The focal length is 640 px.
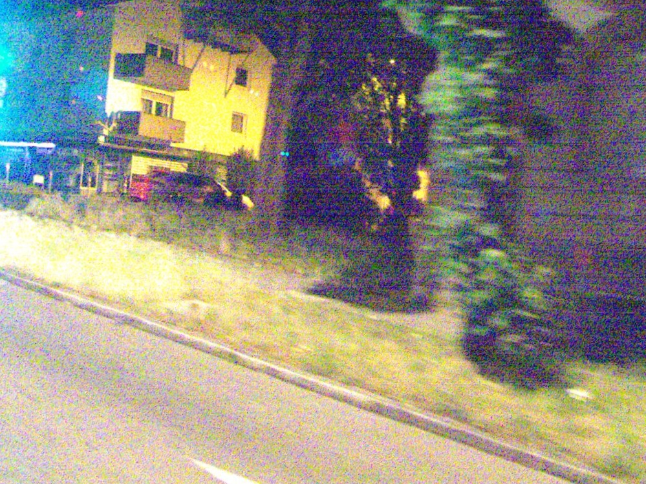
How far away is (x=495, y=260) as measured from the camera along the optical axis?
4820mm

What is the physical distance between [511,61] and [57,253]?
20.5ft

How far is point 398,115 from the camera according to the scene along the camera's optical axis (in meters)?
25.4

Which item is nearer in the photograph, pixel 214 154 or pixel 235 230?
pixel 235 230

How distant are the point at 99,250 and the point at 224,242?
3.10m

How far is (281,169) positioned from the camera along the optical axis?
1403 cm

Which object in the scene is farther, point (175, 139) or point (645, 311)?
point (175, 139)

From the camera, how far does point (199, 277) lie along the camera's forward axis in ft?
27.1

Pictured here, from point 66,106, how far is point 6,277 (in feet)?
96.9

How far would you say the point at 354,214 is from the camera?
23.5m

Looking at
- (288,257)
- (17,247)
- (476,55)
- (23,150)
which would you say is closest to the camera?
(476,55)

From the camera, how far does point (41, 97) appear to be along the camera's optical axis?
3652cm

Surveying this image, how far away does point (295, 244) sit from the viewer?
1282cm

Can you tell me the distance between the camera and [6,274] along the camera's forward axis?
825 centimetres

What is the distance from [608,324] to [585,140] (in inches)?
86.3

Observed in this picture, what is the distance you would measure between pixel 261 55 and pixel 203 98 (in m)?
5.19

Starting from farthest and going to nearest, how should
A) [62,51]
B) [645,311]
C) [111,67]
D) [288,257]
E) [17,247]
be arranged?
[62,51], [111,67], [288,257], [17,247], [645,311]

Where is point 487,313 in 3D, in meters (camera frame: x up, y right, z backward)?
(-0.56, 1.33, -5.05)

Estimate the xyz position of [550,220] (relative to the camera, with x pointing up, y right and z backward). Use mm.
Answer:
(256, 2825, -7599)

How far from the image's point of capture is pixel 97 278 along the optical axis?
26.2 feet

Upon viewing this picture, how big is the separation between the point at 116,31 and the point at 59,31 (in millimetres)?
4740

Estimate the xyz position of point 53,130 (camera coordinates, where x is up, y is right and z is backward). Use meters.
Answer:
(5.62, -13.68, -35.65)

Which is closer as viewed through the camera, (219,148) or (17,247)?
(17,247)
